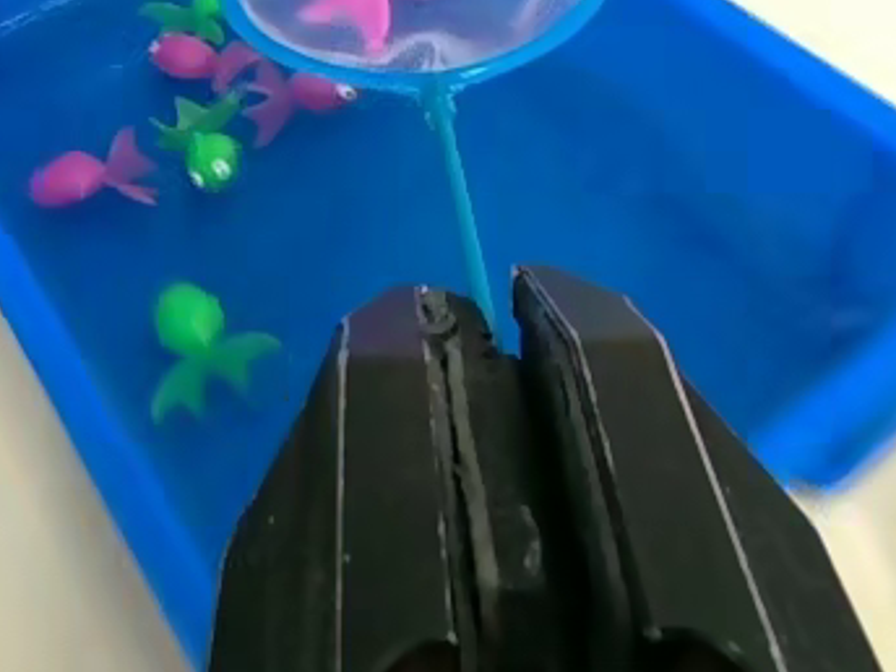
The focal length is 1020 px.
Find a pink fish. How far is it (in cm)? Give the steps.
Location: (76, 175)
Opposite edges: (37, 169), (151, 166)
Apparent size = √((151 − 37)² + (169 − 166)²) = 114 px
Actual size ≈ 3.3 cm
Distance from the camera = focal length × actual size ÷ apparent size = 1020 × 3.3 ÷ 114 = 29.5 cm
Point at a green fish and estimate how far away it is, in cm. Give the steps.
Location: (209, 352)
Opposite edges: (151, 419), (223, 316)
Apparent size = √((223 − 151)² + (419 − 316)²) = 126 px
Actual size ≈ 3.0 cm
Distance from the camera = focal length × actual size ÷ apparent size = 1020 × 3.0 ÷ 126 = 24.3 cm
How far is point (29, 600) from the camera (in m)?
0.239
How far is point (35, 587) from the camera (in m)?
0.241
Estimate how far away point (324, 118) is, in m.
0.303
